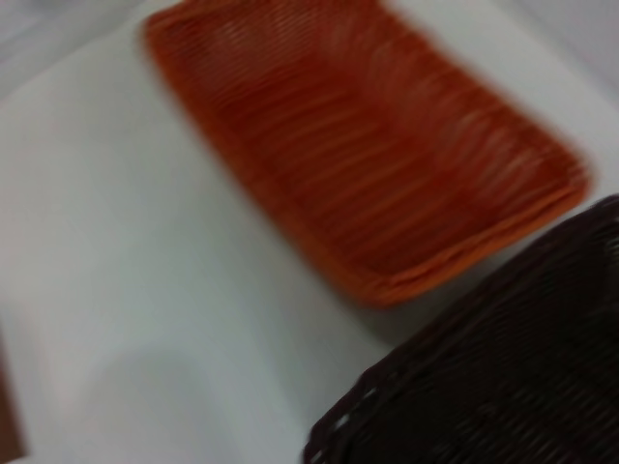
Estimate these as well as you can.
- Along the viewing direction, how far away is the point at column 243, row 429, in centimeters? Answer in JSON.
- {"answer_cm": 35.8}
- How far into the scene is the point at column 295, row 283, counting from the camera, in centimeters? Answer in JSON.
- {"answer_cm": 41.7}
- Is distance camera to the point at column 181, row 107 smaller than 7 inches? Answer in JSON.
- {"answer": false}
